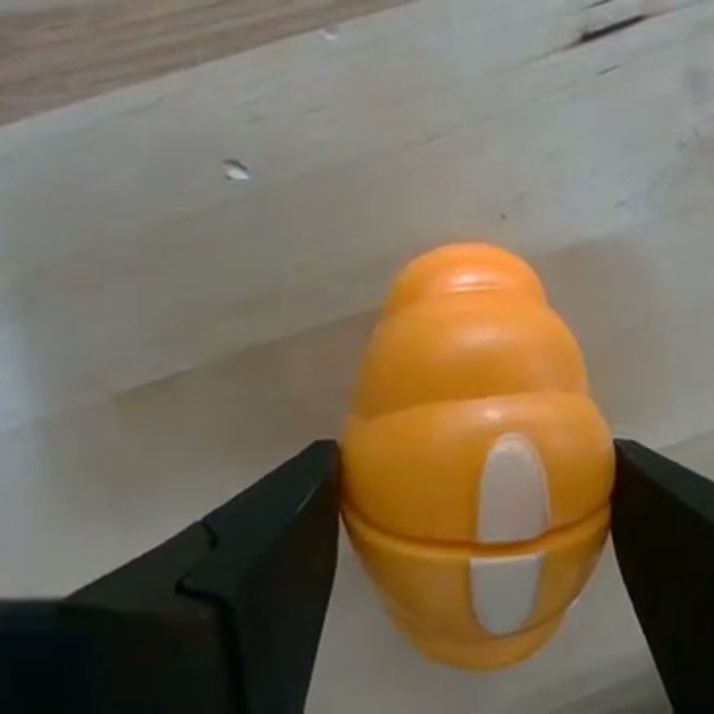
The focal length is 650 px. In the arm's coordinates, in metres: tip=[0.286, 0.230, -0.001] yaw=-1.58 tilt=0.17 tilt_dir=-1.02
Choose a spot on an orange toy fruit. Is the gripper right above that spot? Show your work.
Orange toy fruit: at (476, 437)
Spot straight below the gripper: (485, 475)
Error right in the image ≈ -0.006 m
Error up in the image ≈ 0.014 m
Image right, in the arm's axes = (cos(yaw), sin(yaw)) = (cos(-1.58), sin(-1.58)) = (-0.009, -1.000)
Image up, in the arm's axes = (-sin(yaw), cos(yaw)) = (1.000, -0.009)
Move = error right × image right + error up × image up = -0.006 × (-0.009, -1.000) + 0.014 × (1.000, -0.009) = (0.014, 0.006) m
Target = tip + move = (0.286, 0.230) + (0.014, 0.006) = (0.300, 0.236) m
Distance to move = √(0.014² + 0.006²) = 0.015 m
Lined up (within 0.02 m)? 0.015 < 0.02, so yes
